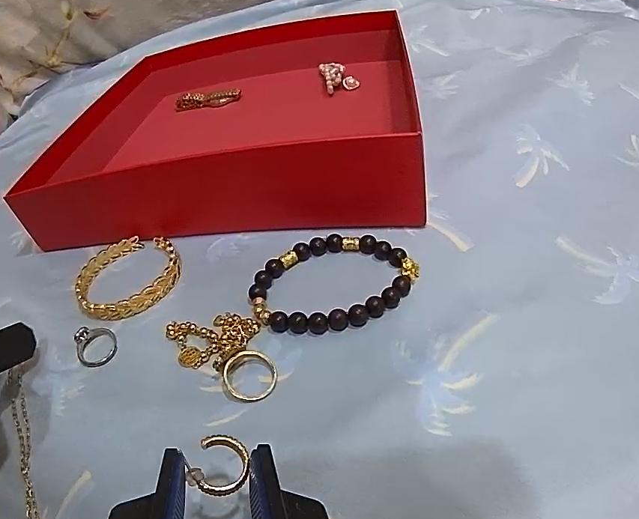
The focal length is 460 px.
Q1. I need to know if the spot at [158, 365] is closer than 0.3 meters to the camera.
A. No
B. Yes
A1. B.

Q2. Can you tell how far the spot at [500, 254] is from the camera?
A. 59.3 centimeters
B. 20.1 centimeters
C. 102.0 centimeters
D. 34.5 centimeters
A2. B.

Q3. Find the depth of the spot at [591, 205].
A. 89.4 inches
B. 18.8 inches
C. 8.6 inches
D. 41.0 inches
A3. C.

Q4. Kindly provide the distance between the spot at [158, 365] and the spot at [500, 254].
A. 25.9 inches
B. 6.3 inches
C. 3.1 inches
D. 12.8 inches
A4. B.

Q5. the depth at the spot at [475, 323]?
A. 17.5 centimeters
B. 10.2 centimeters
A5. A.

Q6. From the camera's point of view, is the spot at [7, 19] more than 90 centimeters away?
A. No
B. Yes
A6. A.

